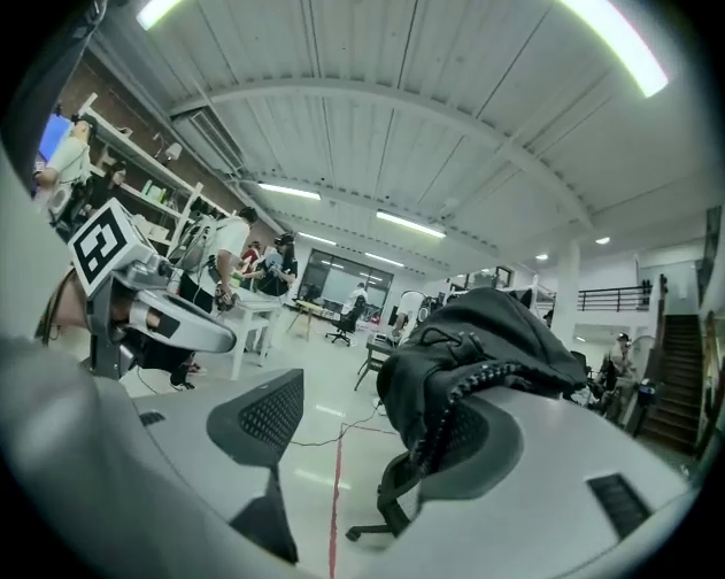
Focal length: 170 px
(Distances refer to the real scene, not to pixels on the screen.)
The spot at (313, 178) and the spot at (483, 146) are 262 centimetres apart.
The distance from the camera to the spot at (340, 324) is 407 centimetres.
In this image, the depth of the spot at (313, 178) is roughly 271 centimetres.
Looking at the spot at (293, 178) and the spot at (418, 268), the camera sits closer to the spot at (293, 178).
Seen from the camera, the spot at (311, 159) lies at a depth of 221 centimetres.
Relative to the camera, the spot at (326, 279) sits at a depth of 494 centimetres.
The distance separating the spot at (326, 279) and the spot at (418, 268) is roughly 268 centimetres.
